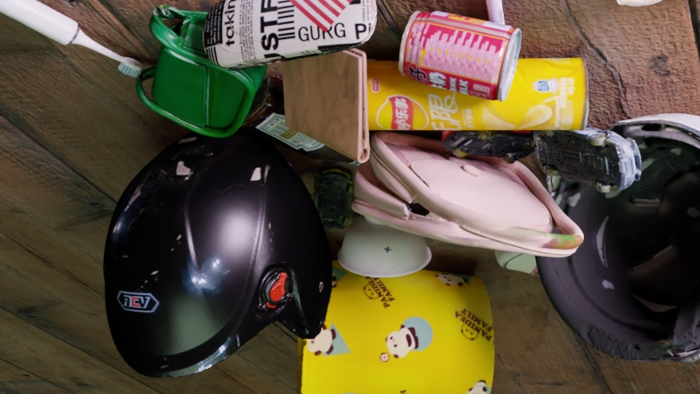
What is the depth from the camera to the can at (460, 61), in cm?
71.7
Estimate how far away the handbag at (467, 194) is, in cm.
80.2
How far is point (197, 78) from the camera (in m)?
0.766
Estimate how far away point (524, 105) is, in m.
0.741
